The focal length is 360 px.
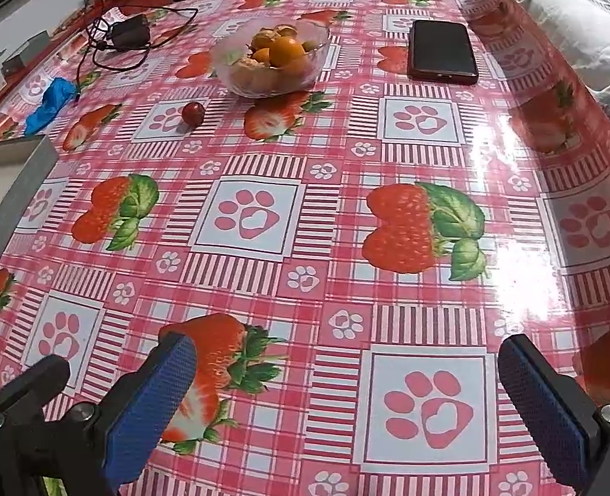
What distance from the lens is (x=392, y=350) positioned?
193mm

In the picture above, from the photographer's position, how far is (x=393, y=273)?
0.219m

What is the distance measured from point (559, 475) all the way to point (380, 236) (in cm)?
18.9

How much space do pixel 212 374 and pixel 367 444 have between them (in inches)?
3.71

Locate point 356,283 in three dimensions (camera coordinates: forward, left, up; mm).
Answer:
(219, -31, -22)

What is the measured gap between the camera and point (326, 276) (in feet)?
0.735

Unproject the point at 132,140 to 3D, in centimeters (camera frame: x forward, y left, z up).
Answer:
(33.8, 18.4, 10.9)

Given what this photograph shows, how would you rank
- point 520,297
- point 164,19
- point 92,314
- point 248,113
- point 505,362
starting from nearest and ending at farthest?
point 505,362, point 520,297, point 92,314, point 248,113, point 164,19

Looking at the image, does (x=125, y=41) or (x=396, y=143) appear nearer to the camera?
(x=396, y=143)

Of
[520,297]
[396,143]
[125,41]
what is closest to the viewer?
[520,297]

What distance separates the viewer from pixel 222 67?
31.9 cm

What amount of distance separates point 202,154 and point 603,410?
0.320 meters

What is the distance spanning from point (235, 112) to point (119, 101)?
7.29 inches

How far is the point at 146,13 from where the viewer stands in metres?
0.615

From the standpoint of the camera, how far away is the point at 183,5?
0.590 metres

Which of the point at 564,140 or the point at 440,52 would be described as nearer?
the point at 564,140

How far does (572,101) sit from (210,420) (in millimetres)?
370

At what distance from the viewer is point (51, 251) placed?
10.48 inches

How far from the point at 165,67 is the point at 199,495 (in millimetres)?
476

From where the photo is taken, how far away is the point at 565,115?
24.6 cm

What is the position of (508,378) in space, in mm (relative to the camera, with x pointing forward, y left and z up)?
(94, -61, -41)

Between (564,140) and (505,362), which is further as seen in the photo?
(564,140)

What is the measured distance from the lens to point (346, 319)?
0.678ft
